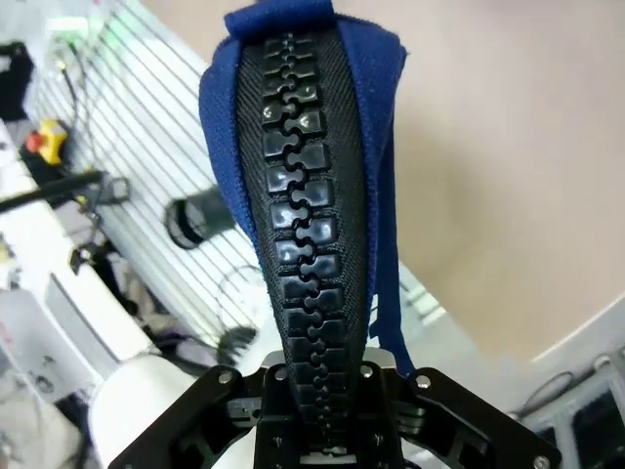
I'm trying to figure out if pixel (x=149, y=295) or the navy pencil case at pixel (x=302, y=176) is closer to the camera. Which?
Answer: The navy pencil case at pixel (x=302, y=176)
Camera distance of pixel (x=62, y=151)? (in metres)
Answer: 0.678 m
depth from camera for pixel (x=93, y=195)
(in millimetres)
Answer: 649 mm
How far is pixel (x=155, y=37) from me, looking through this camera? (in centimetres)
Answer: 51.9 cm
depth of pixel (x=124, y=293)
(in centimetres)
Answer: 70.0 cm
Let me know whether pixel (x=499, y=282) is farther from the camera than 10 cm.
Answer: Yep
